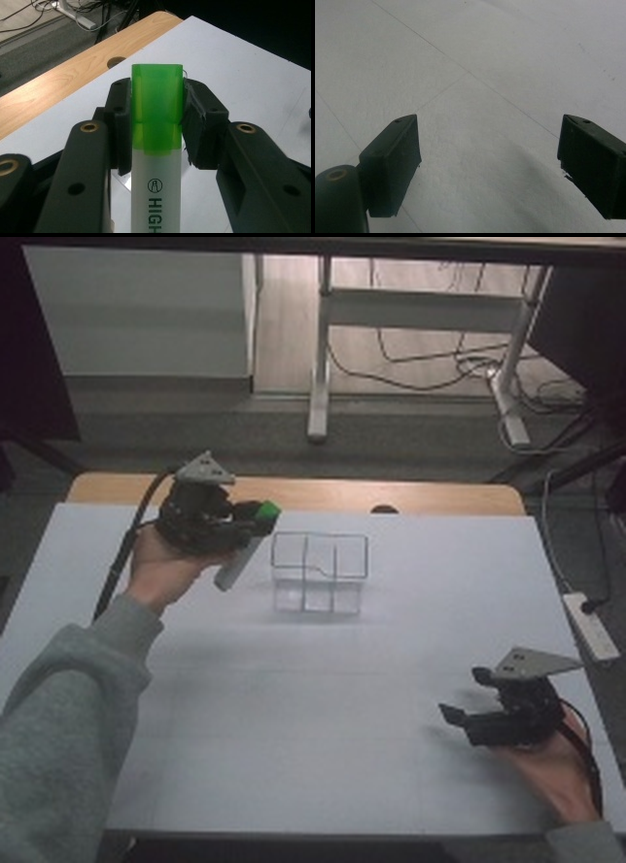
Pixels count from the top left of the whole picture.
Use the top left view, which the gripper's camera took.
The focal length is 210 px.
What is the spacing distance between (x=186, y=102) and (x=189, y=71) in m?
0.329

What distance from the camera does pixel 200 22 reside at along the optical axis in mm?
533

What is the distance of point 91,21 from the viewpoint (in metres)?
1.627

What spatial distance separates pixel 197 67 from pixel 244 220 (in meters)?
0.385

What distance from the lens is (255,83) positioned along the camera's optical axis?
1.361 feet

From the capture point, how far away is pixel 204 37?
49.4cm

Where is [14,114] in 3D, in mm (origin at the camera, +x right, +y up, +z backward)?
(-237, 4, -335)

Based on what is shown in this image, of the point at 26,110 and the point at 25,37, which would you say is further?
the point at 25,37

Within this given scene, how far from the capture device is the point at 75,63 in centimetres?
42.5

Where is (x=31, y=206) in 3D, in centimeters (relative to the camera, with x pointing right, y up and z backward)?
(-3.7, -2.7, -6.0)

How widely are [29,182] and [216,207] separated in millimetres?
250

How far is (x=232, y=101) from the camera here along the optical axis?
1.238ft

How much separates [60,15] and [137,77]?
196.3 cm

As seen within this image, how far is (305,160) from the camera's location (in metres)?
0.321

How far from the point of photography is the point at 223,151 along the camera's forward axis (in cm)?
8.3

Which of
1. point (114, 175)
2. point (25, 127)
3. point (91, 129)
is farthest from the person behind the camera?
point (25, 127)

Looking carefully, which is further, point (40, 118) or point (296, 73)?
point (296, 73)
